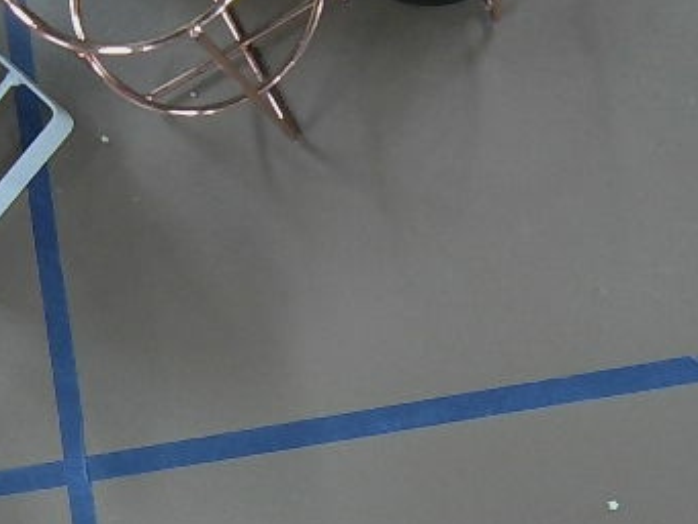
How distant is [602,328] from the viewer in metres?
0.336

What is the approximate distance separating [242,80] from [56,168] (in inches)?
4.67

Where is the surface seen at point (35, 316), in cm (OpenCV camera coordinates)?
(-12.2, 2.1, 37.4)

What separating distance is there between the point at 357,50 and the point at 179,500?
183mm

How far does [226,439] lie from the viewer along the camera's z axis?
0.355 meters

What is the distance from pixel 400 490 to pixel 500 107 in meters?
0.145

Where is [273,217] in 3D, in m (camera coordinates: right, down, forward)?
(-0.029, -0.017, 0.363)

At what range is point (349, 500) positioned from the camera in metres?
0.344

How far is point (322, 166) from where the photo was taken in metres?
0.362

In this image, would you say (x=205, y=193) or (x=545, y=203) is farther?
(x=205, y=193)

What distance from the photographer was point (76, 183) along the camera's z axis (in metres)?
0.378

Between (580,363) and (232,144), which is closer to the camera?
(580,363)

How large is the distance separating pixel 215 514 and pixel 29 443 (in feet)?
0.260

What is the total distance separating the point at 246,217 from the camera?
36.5 cm

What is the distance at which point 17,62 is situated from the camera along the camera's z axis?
38.9 centimetres

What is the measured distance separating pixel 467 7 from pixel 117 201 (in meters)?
0.153

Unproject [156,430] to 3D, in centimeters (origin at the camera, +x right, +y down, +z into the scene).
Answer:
(-7.3, 6.4, 36.0)

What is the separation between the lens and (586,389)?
13.18 inches

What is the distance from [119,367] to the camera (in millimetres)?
366

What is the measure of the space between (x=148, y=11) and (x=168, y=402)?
0.504 ft

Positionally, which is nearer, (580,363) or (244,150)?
(580,363)
